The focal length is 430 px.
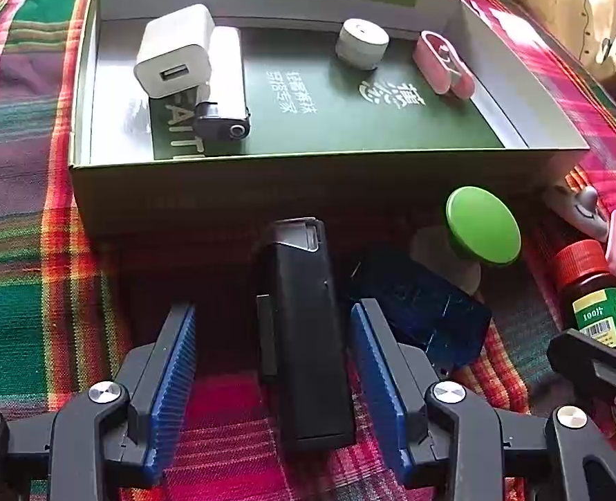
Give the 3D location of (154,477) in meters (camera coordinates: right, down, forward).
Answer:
(-0.027, 0.043, 0.068)

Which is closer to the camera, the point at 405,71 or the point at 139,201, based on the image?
the point at 139,201

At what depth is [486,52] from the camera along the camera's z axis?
246mm

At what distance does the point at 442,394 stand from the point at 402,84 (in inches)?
7.52

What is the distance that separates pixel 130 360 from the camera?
0.295ft

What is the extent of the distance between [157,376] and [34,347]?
5.5cm

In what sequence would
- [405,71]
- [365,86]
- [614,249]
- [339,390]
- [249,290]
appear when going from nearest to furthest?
[339,390]
[249,290]
[614,249]
[365,86]
[405,71]

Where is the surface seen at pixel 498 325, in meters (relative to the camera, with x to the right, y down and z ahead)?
(0.077, 0.032, 0.160)

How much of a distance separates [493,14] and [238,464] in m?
0.456

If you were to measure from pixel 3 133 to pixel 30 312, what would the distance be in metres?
0.085

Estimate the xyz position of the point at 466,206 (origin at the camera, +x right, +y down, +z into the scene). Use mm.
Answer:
(57, -14, 144)

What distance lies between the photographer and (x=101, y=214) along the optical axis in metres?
0.121

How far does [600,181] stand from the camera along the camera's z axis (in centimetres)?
24.4

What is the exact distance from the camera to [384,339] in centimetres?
10.1

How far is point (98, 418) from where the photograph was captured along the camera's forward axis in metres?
0.069

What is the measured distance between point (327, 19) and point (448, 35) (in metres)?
0.099

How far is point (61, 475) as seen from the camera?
2.16 inches

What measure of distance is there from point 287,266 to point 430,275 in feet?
0.176

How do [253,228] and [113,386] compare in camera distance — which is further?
[253,228]

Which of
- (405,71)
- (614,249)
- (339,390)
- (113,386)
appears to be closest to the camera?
(113,386)

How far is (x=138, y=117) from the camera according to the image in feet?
0.530

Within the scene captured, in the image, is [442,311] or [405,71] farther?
[405,71]

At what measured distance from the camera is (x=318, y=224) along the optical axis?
0.126 meters
